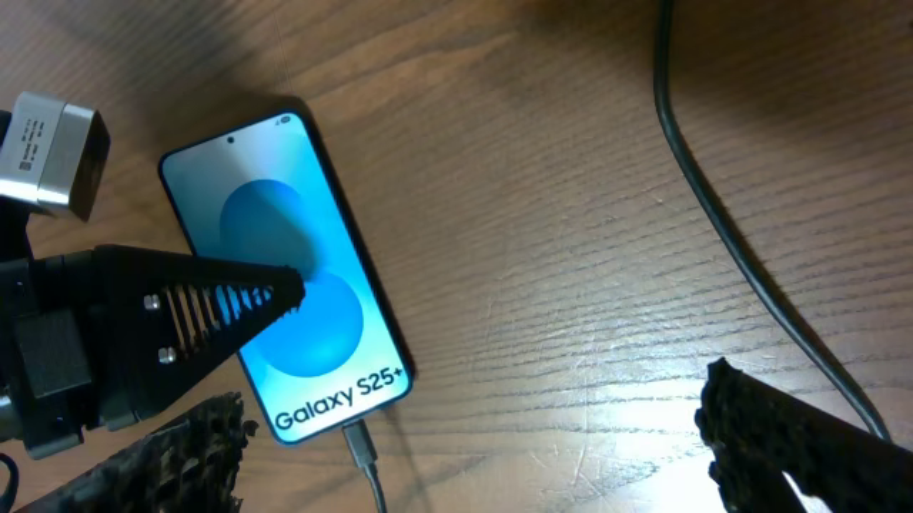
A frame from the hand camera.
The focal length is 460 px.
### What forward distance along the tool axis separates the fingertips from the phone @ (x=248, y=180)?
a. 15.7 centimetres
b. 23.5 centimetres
a

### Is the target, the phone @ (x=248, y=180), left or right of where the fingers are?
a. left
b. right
a

